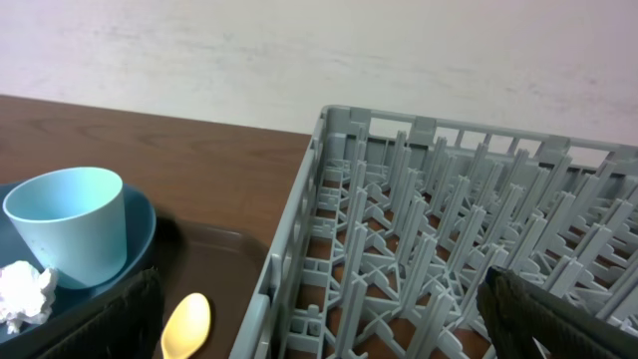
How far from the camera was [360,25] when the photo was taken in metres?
0.509

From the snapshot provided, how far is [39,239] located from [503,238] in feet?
1.472

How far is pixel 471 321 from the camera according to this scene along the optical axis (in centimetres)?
27.4

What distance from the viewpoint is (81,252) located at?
9.71 inches

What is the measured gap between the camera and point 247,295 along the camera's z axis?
0.290 meters

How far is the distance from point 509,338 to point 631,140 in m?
0.692

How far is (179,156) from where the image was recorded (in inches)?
19.75

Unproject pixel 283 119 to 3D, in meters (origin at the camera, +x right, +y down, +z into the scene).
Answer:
(-0.060, -0.110, 0.605)

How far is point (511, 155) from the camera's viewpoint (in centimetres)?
46.5

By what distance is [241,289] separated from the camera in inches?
11.61

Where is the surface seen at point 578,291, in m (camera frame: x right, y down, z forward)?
(0.257, 0.111, 0.313)

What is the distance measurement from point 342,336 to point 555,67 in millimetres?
542

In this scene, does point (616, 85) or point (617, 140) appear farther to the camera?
point (617, 140)

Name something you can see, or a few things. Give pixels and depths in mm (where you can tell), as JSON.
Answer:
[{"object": "rack wall", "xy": [289, 249]}, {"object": "cup", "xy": [68, 223], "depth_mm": 225}]

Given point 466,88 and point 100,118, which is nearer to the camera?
point 466,88

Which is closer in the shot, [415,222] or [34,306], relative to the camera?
[34,306]

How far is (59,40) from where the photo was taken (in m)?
0.576

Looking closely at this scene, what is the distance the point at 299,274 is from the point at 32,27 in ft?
2.191
